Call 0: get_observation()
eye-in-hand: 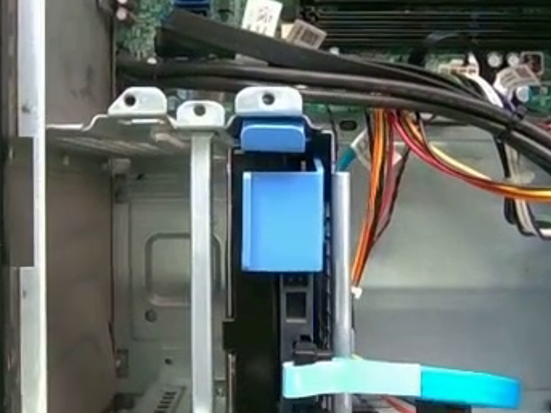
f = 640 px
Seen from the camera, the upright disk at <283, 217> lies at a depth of 16.6 cm.
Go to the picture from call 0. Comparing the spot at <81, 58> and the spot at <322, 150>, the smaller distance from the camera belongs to the spot at <322, 150>.
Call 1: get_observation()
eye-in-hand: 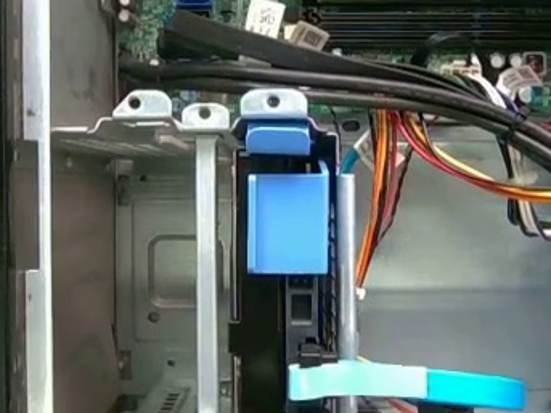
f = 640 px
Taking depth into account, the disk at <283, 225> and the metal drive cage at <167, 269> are 16.8 cm apart.
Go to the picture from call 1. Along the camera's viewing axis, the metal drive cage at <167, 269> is 32.2 cm out.
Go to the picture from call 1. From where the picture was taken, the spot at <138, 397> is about 32.0 cm away.
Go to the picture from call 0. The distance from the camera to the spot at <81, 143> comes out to 22.2 cm.
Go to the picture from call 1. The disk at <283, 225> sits 16.6 cm from the camera.
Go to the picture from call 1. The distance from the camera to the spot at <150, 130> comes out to 19.1 cm.
